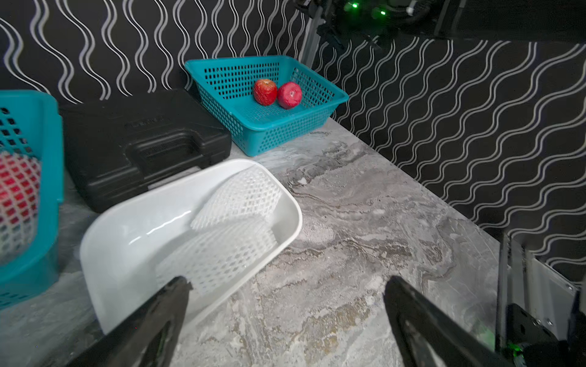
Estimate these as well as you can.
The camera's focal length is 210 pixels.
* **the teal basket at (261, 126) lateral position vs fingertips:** 1.9 inches to the left
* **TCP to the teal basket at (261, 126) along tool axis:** 11.9 inches
